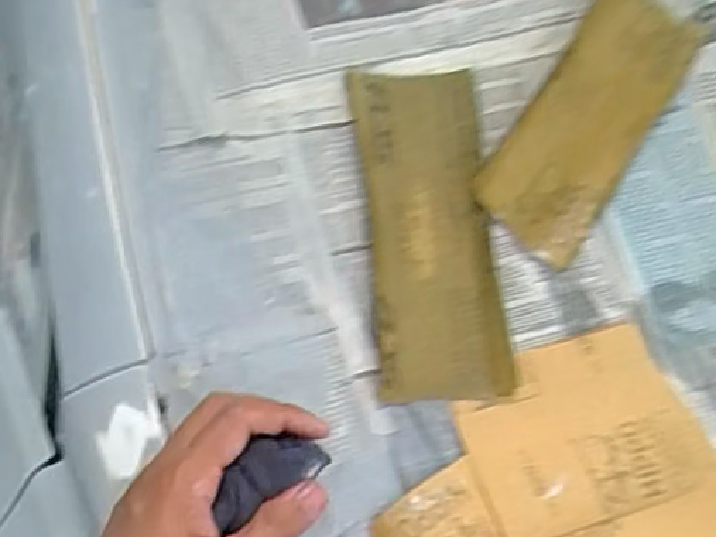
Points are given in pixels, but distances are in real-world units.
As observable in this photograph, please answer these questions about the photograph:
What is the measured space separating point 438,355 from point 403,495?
0.09m

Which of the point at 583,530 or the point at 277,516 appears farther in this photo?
the point at 583,530

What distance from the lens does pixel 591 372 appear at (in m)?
0.56

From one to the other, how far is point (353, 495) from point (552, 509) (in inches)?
4.76

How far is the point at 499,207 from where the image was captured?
0.58 m

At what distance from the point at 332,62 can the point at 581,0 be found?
193mm

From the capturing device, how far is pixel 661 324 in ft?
1.92

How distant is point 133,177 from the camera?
1.788 feet

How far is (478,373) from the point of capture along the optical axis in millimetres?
549

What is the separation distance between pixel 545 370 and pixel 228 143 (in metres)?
0.26

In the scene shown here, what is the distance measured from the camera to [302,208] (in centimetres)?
55.6

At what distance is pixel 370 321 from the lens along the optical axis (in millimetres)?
539

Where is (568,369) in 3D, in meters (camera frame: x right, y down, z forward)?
(0.135, 0.066, 0.560)

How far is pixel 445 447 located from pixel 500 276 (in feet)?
0.40

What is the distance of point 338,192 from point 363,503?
0.664 ft

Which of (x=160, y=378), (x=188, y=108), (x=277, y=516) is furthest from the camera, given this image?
(x=188, y=108)

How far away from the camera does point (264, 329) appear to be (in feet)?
1.74

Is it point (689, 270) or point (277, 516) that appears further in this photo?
point (689, 270)

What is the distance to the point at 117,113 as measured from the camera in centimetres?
55.1

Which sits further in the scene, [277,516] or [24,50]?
[24,50]

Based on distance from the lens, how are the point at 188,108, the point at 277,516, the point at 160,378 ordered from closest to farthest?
the point at 277,516 < the point at 160,378 < the point at 188,108

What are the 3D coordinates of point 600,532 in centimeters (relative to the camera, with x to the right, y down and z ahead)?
(14.7, 16.1, 52.3)

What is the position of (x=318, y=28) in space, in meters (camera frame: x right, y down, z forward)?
(-0.029, -0.166, 0.593)
